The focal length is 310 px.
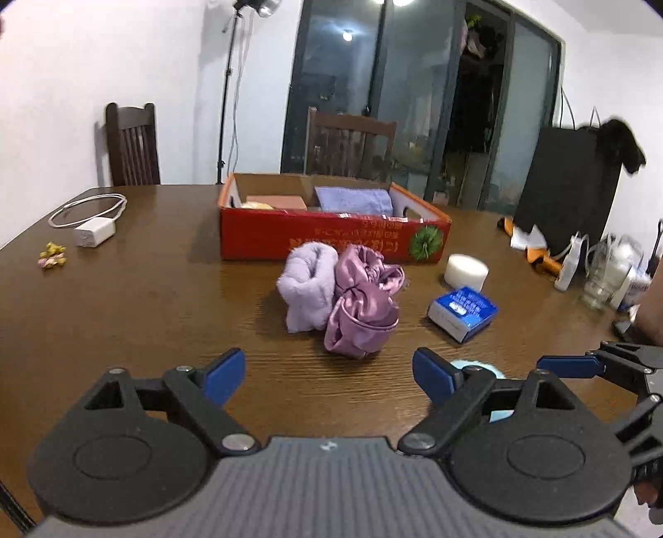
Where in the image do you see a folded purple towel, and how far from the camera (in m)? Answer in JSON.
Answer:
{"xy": [355, 201], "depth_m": 0.552}

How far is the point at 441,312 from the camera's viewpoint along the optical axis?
305 mm

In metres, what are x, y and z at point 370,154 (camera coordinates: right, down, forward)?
(0.180, -0.555, 1.313)

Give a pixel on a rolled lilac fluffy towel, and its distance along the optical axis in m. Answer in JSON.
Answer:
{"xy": [309, 286], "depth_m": 0.258}

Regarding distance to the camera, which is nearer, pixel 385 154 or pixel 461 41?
pixel 385 154

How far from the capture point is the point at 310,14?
4.879ft

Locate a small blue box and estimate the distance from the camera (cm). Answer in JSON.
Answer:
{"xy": [463, 313], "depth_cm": 29.4}

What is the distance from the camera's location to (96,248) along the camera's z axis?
1.168 feet

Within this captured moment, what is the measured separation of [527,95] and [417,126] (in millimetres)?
1145

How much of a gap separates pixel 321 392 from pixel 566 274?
19.30 inches

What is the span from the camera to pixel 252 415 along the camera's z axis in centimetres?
19.3

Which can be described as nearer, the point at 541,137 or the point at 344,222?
the point at 344,222

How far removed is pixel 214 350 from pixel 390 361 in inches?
5.98

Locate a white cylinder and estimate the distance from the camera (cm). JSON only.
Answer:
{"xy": [467, 272], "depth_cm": 37.9}

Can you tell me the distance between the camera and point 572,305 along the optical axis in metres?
0.404

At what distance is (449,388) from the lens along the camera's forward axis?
0.096 m

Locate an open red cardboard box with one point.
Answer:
[332,236]

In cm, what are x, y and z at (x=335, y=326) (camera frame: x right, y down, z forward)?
(0.4, 4.0, 25.1)

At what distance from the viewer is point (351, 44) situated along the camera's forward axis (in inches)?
65.57

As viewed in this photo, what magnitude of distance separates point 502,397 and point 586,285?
546mm

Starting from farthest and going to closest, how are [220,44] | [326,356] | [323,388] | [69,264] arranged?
[220,44] → [69,264] → [326,356] → [323,388]

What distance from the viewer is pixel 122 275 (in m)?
0.312

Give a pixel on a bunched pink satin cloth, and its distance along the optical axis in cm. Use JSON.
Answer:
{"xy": [365, 311], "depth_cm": 25.0}
